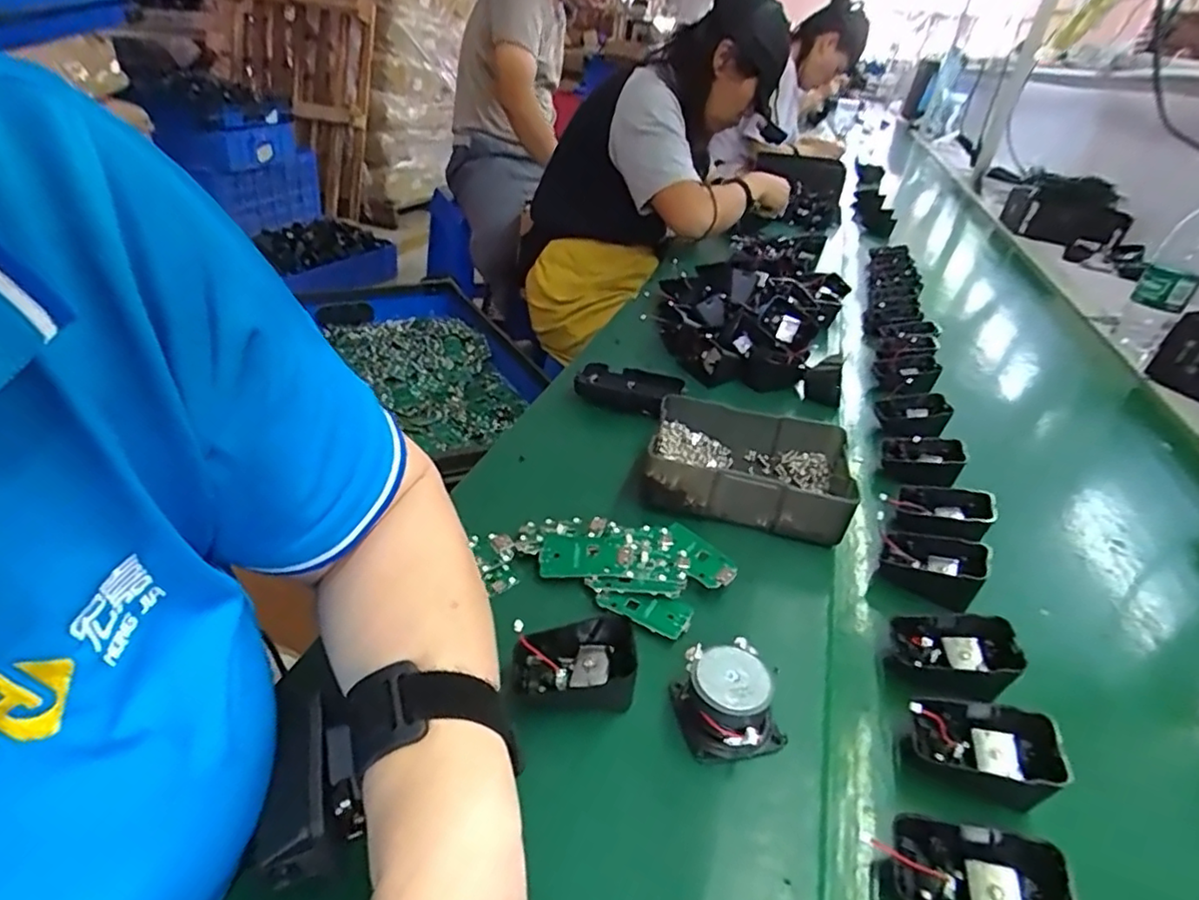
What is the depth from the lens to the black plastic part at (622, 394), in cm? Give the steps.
Opposite edges: (577, 373), (682, 392)
Physical size parallel to the image plane ≈ 11.0 cm
Size in pixels = √((682 − 577)² + (392 − 373)²) = 107 px
Focal length ≈ 640 px
Depth = focal length × physical size ÷ size in pixels = 640 × 11.0 ÷ 107 = 65.8 cm
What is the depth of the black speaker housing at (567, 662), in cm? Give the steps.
Opposite edges: (512, 662), (638, 662)
Physical size parallel to the image plane ≈ 7.2 cm
Size in pixels = 638 − 512 = 126 px
Depth = focal length × physical size ÷ size in pixels = 640 × 7.2 ÷ 126 = 36.6 cm
